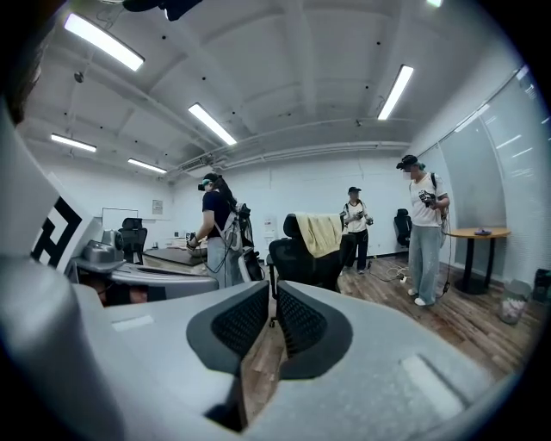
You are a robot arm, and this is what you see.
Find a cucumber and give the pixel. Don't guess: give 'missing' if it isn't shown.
missing
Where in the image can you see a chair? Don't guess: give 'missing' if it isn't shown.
<300, 253>
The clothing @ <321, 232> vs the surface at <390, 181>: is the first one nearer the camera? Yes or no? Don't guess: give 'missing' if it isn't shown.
yes
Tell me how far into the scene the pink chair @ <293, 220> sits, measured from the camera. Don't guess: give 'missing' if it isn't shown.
missing
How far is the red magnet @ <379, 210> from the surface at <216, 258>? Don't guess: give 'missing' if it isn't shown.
missing
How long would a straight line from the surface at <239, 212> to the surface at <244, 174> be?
~115.2 inches
